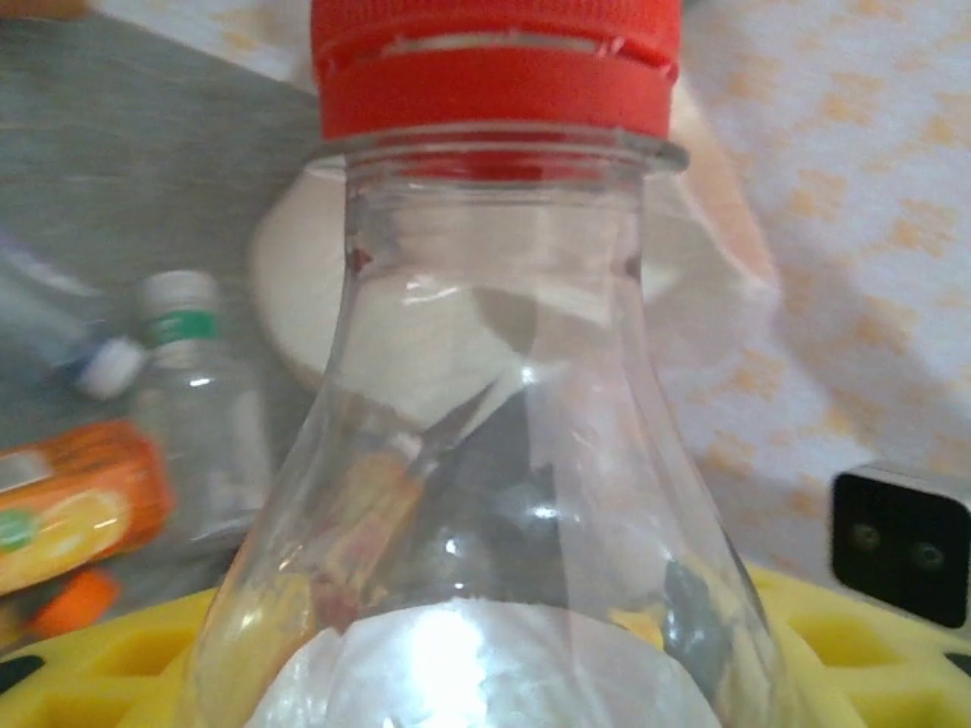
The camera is 13.6 in above the table.
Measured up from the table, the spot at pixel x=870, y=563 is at 12.2 in.
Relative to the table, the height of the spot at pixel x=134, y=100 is 0.0 in.
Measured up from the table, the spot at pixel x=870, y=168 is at 15.4 in.
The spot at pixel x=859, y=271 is 13.6 in above the table.
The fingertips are 11.1 in off the table.
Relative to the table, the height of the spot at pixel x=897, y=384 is 13.0 in.
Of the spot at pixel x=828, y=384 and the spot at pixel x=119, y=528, the spot at pixel x=828, y=384 is higher.
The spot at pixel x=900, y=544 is 12.7 in above the table.
